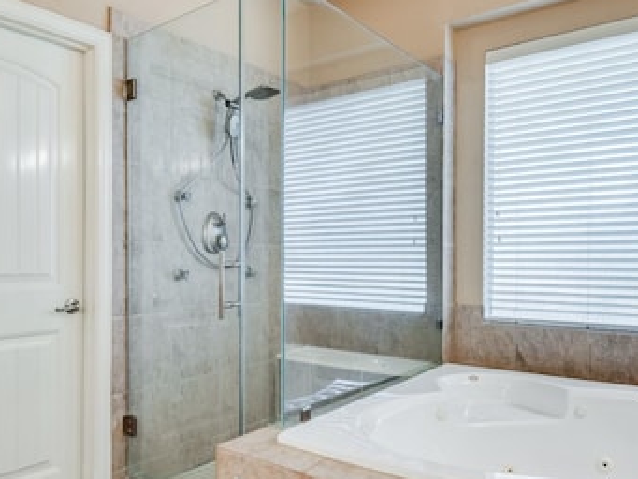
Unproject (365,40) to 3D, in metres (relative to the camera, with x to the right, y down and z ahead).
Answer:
(0.20, -0.89, 2.56)

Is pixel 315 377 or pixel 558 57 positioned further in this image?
pixel 558 57

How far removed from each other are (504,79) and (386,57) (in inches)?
23.6

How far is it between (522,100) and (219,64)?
144 centimetres

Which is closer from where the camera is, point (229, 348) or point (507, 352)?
point (229, 348)

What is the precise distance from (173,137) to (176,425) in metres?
1.26

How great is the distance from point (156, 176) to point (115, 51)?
0.56 metres

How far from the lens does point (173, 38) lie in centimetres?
240

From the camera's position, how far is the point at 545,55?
8.87 ft

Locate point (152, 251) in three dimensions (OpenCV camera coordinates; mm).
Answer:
(-738, 54, 2393)

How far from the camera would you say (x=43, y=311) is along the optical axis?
6.99ft

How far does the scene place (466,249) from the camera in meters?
2.87

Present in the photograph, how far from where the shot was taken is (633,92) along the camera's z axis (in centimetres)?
248

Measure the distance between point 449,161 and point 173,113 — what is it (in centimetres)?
140

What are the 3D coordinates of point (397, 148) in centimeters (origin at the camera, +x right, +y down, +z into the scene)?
(36, -42, 269)

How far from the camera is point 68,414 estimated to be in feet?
7.25

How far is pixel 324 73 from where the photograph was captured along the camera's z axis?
2293 millimetres

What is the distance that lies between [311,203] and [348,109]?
50cm

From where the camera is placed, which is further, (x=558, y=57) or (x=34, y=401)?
(x=558, y=57)

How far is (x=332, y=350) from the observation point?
224 cm

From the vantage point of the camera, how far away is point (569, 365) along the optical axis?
2570 millimetres
